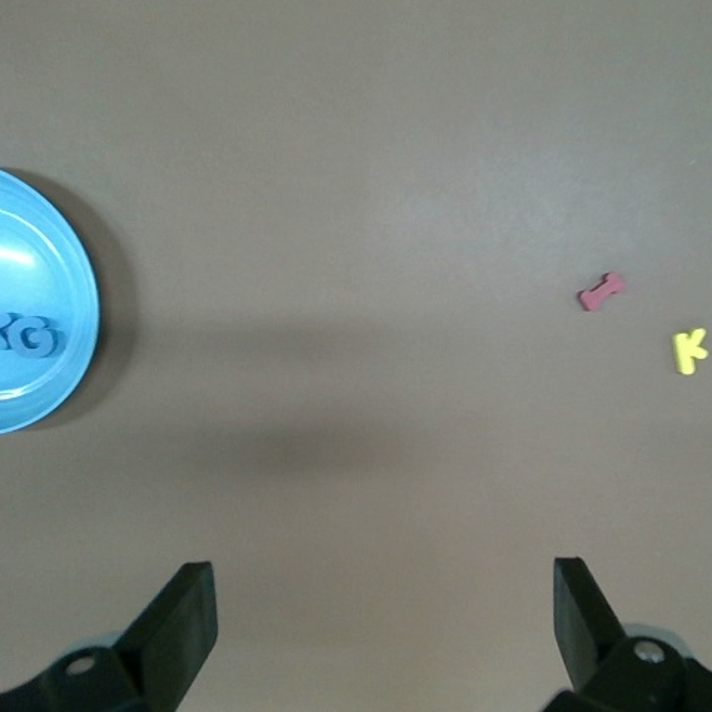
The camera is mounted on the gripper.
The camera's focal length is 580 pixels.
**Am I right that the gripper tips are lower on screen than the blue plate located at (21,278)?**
Yes.

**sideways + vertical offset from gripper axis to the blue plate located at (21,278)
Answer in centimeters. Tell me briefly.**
28.6 cm left and 8.9 cm up, roughly.

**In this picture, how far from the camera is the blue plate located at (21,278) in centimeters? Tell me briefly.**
Approximately 42.2 cm.

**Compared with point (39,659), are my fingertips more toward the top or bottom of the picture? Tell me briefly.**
The fingertips are closer to the top edge than point (39,659).

